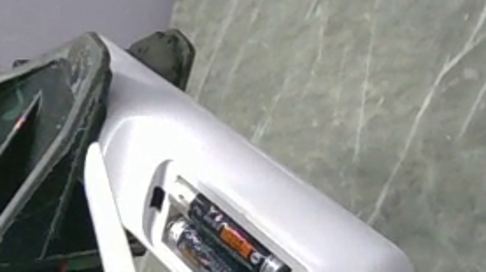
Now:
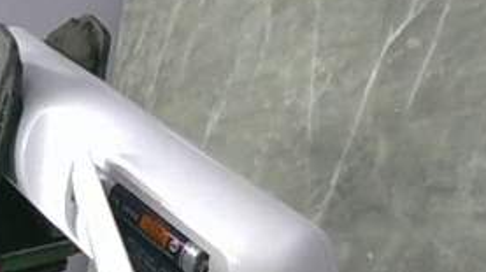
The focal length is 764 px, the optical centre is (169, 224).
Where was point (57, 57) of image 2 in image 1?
[140, 67]
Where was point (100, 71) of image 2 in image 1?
[182, 83]
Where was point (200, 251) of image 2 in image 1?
[282, 265]
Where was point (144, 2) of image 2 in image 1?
[193, 14]
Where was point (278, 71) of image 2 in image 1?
[328, 91]
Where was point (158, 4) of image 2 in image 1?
[208, 17]
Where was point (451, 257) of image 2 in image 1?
out of view
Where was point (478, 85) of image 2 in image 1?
out of view
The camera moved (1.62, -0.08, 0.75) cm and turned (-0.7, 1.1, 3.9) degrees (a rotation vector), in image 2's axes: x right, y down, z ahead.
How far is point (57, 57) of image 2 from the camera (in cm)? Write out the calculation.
In image 1: (140, 67)
Lens distortion: small
Corrected for the turn = (140, 67) rotated by (0.7, -1.1, -3.9) degrees = (114, 60)
Parallax in x = 114 - 57 = 57 px
Pixels from centre = 114 - 169 = -55 px
Depth = (focal length · move right - pixels from centre · move ahead) / parallax = (764 · 1.62 - (-55) · 0.75) / 57 = (1237.68 - (-41.25)) / 57 = 1278.93 / 57 = 22.4 cm
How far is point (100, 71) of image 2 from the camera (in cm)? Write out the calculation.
In image 1: (182, 83)
Lens distortion: small
Corrected for the turn = (182, 83) rotated by (0.7, -1.1, -3.9) degrees = (157, 73)
Parallax in x = 157 - 100 = 57 px
Pixels from centre = 157 - 169 = -12 px
Depth = (focal length · move right - pixels from centre · move ahead) / parallax = (764 · 1.62 - (-12) · 0.75) / 57 = (1237.68 - (-9)) / 57 = 1246.68 / 57 = 21.9 cm
